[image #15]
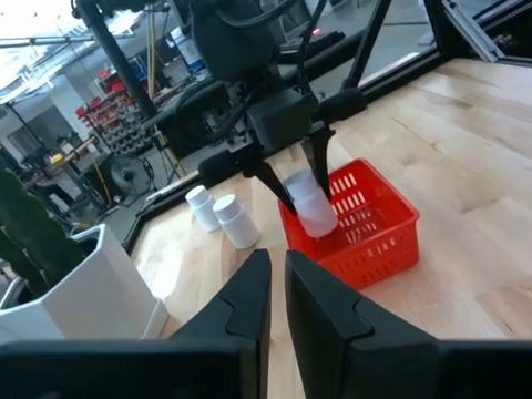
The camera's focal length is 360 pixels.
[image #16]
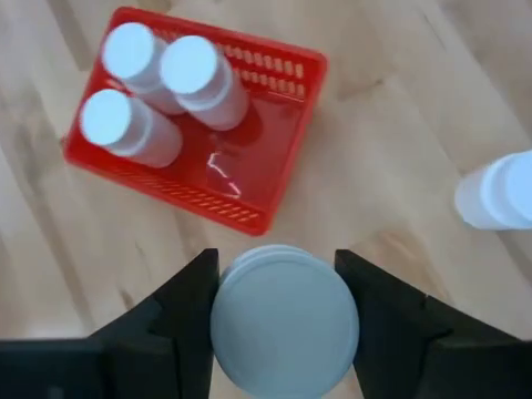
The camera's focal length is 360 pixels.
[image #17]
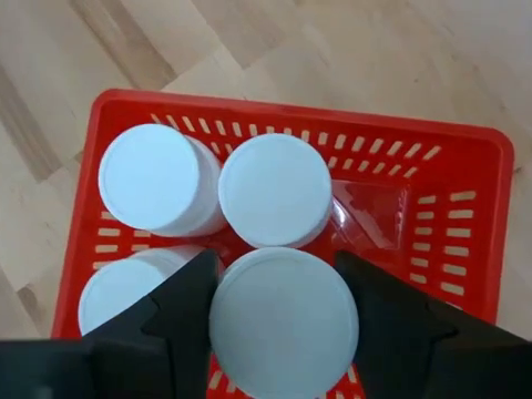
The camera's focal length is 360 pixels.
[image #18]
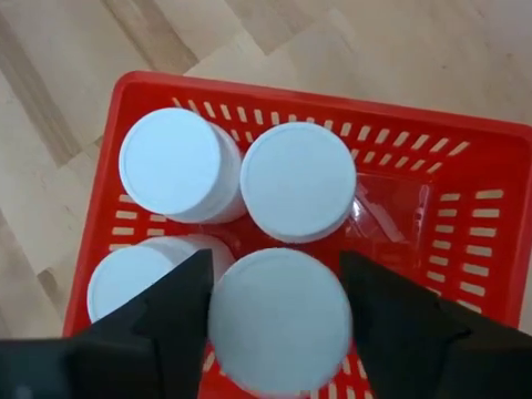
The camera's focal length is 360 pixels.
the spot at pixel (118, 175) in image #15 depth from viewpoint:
12.2 feet.
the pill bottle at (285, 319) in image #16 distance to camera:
0.3 feet.
